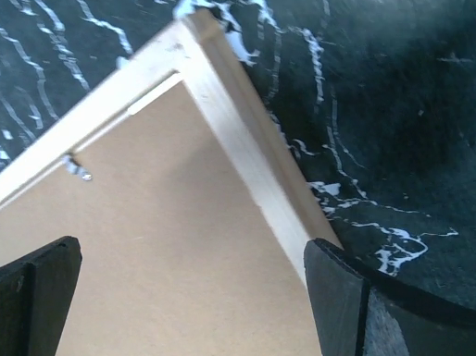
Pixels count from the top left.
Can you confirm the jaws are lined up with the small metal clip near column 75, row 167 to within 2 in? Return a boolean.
False
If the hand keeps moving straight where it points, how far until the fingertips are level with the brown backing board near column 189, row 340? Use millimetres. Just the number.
21
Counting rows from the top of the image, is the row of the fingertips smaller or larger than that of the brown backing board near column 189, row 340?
Smaller
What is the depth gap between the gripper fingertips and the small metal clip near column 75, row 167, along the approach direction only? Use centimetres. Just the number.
9.0
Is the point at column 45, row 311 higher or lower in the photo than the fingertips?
Lower
